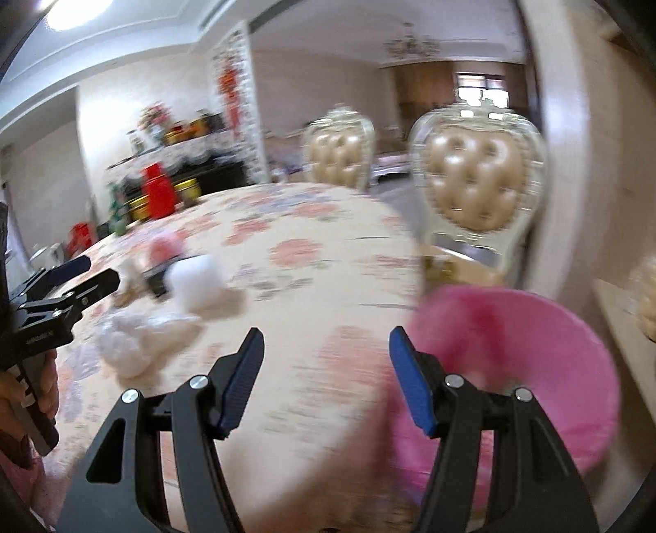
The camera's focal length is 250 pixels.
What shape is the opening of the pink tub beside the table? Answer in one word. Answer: Round
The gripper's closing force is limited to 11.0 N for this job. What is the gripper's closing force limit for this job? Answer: The closing force limit is 11.0 N.
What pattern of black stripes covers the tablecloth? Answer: The tablecloth has no black stripes; it has a floral pattern.
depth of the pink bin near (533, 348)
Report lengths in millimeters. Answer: 233mm
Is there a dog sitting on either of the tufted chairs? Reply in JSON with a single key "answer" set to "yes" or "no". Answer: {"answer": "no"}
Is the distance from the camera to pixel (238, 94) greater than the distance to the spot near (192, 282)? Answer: Yes
